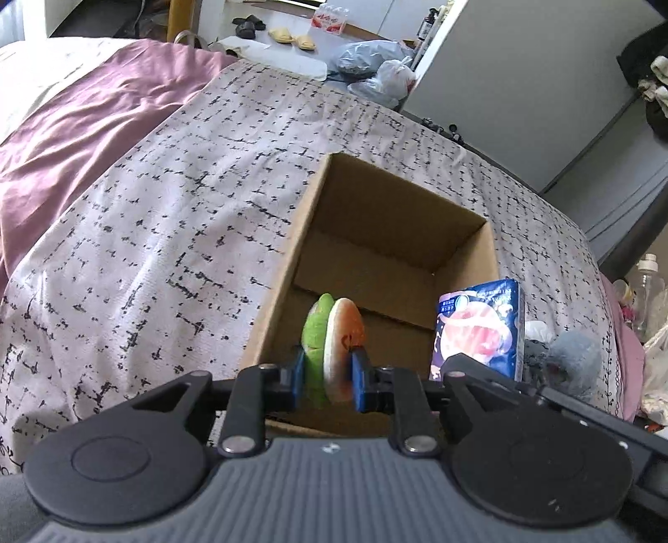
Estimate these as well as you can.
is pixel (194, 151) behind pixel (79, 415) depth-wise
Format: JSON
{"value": true}
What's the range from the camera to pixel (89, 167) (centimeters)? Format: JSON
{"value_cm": 25.3}
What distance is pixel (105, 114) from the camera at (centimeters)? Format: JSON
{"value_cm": 30.0}
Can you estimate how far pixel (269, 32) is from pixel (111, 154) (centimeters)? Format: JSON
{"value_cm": 183.4}
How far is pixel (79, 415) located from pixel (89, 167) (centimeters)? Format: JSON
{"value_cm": 26.4}
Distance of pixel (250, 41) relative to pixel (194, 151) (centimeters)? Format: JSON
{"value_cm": 160.0}
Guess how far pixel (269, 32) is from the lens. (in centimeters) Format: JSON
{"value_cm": 145.5}
